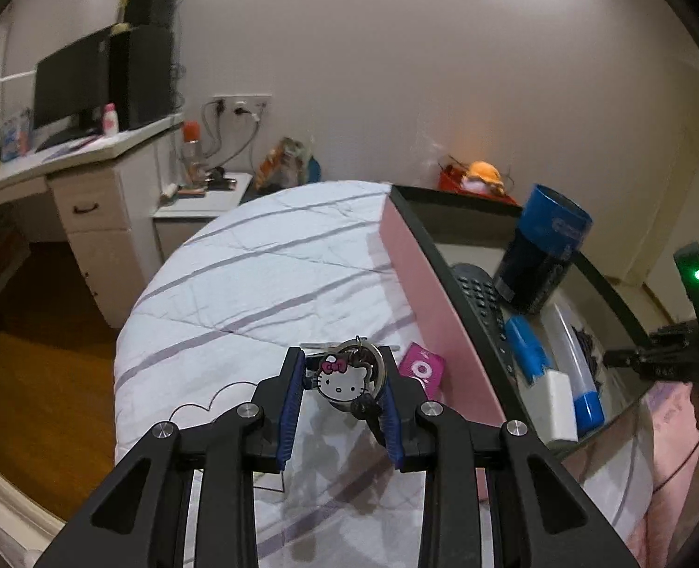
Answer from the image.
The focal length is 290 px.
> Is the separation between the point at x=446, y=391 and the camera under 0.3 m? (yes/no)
Yes.
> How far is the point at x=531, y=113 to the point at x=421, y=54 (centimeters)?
64.3
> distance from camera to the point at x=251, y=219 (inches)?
11.8
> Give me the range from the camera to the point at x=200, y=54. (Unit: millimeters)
753
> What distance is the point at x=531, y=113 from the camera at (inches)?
40.8
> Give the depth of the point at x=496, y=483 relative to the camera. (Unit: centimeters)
5.7
